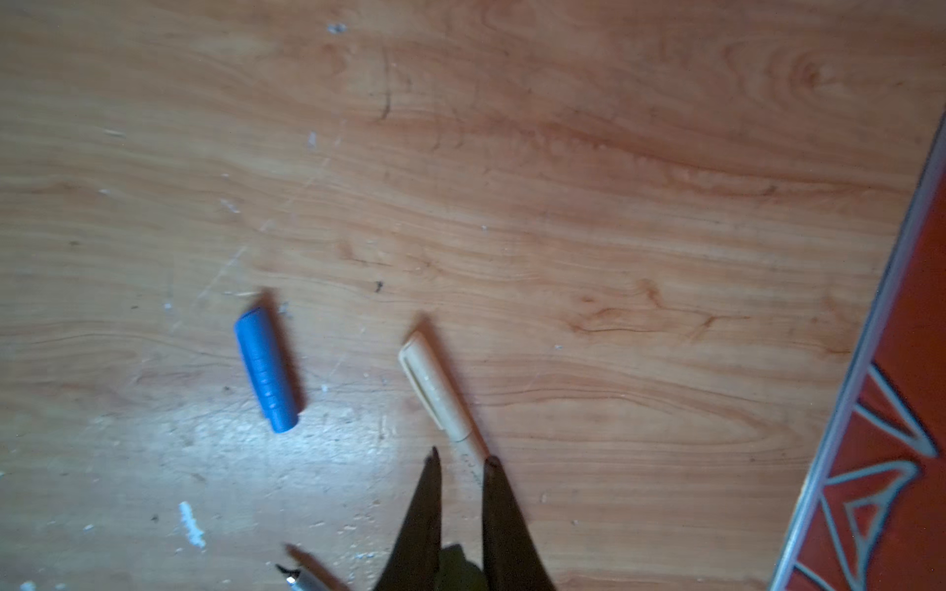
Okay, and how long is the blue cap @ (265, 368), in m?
0.058 m

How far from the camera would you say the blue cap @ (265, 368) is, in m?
0.155 m

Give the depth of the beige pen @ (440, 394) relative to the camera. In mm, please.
167 mm

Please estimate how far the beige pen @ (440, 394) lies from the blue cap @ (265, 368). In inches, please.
3.3 in

